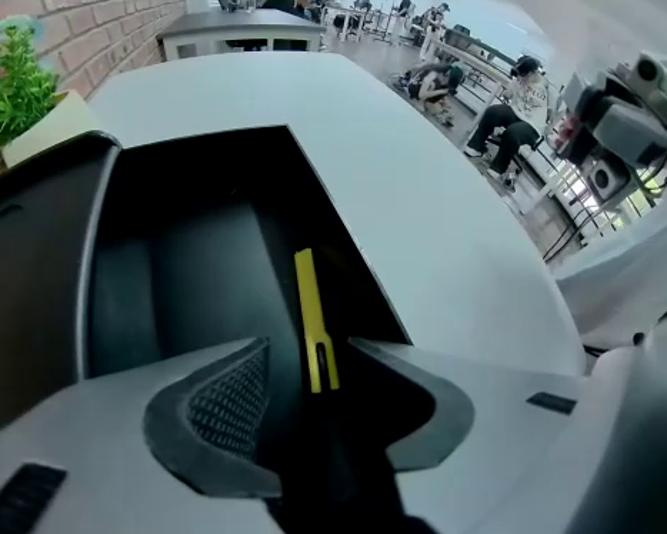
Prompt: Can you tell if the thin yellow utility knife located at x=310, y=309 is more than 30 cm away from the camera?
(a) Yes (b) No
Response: b

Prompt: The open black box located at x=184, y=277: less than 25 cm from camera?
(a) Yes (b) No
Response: a

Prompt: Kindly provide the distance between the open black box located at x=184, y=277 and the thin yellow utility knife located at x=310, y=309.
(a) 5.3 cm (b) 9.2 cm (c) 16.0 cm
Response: b

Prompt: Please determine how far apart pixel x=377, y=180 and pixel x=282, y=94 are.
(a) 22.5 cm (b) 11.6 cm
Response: a

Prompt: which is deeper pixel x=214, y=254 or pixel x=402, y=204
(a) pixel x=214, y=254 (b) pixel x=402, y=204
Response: b

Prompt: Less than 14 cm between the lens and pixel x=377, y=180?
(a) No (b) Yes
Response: a

